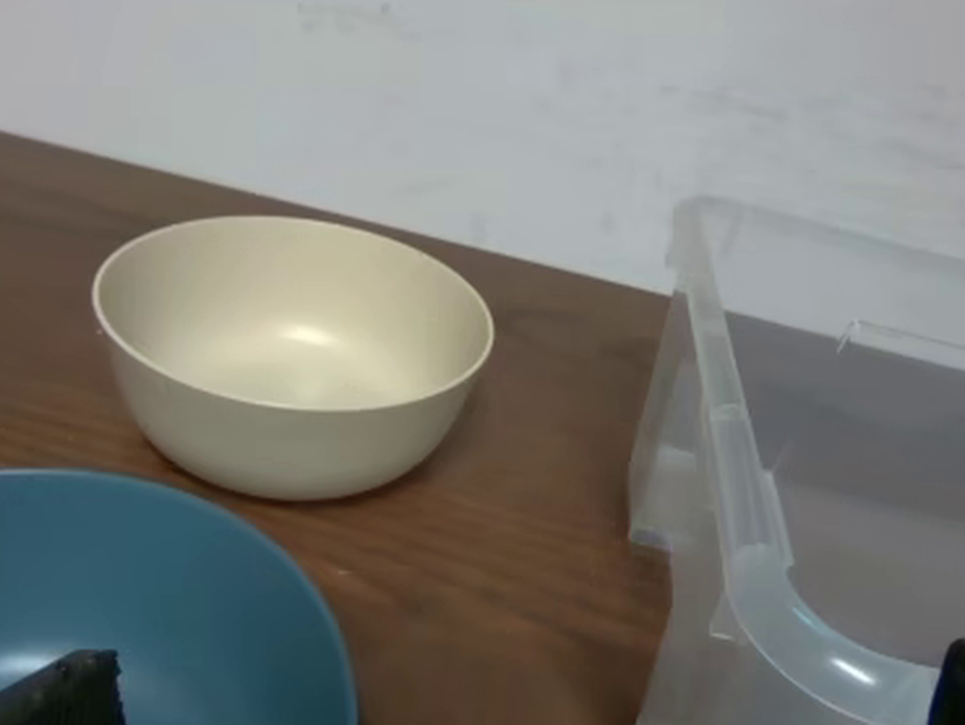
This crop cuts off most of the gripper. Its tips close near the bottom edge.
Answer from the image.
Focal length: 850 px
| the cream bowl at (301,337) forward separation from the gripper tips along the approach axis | 335 millimeters |
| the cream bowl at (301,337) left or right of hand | left |
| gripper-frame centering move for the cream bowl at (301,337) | left by 109 millimeters; down by 96 millimeters |
